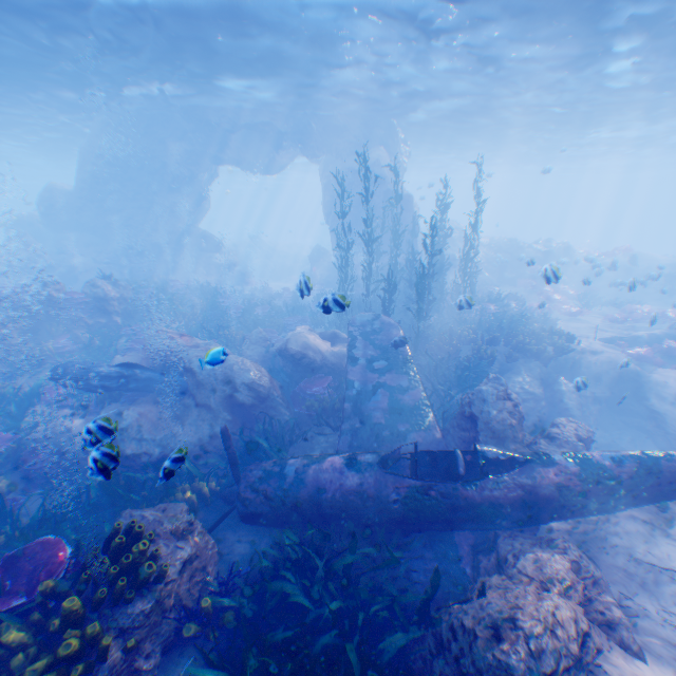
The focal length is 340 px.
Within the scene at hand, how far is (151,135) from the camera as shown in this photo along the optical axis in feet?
78.7

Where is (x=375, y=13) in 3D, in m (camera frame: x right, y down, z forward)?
(1.33, -11.50, 11.97)

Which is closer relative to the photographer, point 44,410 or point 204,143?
point 44,410

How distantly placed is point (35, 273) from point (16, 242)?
2217 millimetres

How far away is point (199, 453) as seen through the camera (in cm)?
940

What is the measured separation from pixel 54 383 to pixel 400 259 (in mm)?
20001

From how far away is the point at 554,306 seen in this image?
22.3 m

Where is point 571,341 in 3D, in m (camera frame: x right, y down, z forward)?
(10.64, 0.17, 15.37)

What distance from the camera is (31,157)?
3997cm

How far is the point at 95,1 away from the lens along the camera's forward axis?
444 inches

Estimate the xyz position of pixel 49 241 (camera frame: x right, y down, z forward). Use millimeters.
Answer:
(-25293, -8462, 29594)

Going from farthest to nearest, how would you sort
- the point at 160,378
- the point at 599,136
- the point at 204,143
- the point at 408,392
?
the point at 599,136 > the point at 204,143 > the point at 160,378 > the point at 408,392

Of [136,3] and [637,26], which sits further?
[637,26]

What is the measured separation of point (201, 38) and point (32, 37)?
22.0 ft

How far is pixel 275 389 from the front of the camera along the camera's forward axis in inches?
426

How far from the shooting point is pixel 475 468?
6.68 meters

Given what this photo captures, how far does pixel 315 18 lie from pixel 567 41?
10464mm

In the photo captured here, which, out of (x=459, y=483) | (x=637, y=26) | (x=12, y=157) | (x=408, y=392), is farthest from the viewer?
(x=12, y=157)

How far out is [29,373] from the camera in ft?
41.0

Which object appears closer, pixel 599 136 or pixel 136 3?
pixel 136 3

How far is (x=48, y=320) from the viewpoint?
13938 millimetres

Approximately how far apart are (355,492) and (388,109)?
80.5ft

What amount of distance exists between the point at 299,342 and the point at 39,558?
825cm
